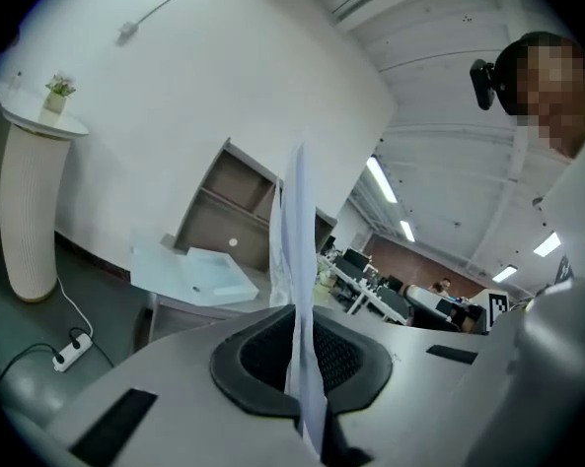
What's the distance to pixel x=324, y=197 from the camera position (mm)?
Approximately 1125mm.
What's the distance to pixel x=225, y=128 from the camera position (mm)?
Approximately 671mm.
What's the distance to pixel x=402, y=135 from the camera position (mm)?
Approximately 1537mm.
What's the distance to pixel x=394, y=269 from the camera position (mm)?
Approximately 4667mm.
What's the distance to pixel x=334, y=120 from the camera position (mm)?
Approximately 931mm.
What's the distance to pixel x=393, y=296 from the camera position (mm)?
Approximately 2231mm.
